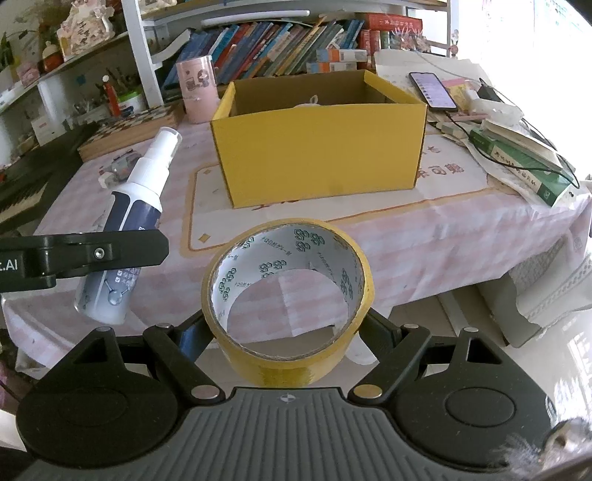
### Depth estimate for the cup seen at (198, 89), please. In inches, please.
Roughly 21.5 inches.

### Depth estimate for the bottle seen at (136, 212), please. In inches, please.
Roughly 5.2 inches.

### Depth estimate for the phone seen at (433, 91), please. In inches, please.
Roughly 20.1 inches.

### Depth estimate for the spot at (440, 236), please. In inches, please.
Roughly 12.4 inches.

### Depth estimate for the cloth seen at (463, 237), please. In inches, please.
Roughly 12.7 inches.

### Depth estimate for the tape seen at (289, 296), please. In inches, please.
Roughly 13.0 inches.

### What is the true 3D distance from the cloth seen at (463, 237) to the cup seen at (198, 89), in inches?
Roughly 24.0 inches.

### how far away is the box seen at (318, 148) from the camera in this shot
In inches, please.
Roughly 11.5 inches.

